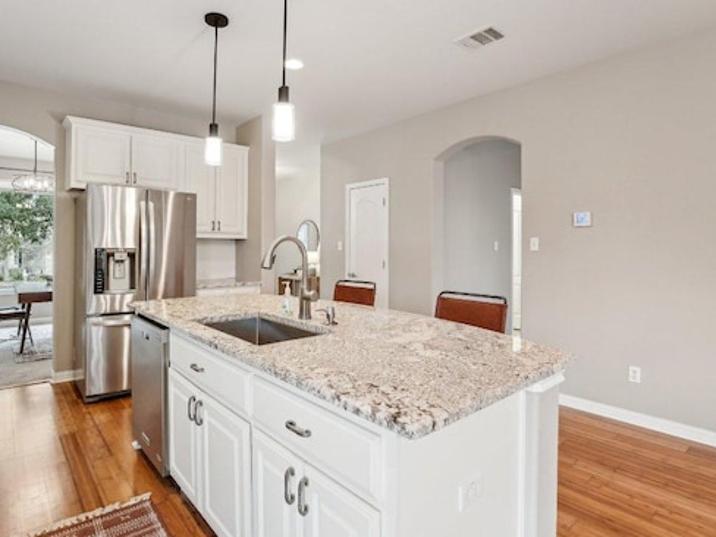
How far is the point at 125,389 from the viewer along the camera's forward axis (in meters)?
3.55

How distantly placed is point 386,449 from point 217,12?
2647 mm

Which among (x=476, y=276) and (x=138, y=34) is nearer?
(x=138, y=34)

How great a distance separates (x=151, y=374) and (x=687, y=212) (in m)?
3.47

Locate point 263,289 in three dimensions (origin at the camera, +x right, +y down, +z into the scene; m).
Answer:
(-1.03, 0.22, 4.66)

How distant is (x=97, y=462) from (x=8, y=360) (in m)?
3.09

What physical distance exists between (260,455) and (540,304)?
2968mm

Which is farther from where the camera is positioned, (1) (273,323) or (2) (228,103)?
(2) (228,103)

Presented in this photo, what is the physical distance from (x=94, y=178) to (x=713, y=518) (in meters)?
4.62

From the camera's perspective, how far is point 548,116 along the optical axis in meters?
3.65

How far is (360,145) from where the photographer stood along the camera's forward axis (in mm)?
5318

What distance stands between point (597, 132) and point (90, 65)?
390 cm

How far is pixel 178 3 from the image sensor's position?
2444mm

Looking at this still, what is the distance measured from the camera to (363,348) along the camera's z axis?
157cm

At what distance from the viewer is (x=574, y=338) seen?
3.58 metres

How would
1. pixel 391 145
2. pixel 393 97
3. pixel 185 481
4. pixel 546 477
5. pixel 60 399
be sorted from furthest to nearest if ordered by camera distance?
pixel 391 145 > pixel 393 97 > pixel 60 399 > pixel 185 481 > pixel 546 477

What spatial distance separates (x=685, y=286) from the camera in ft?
10.0

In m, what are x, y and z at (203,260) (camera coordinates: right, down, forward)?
(-1.70, -0.09, 4.71)

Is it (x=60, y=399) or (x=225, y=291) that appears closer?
(x=60, y=399)

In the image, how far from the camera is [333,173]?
18.7 ft

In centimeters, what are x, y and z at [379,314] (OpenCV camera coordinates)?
(11, 24, 233)

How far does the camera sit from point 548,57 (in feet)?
10.8

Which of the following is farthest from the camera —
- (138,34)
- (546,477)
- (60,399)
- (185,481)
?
(60,399)
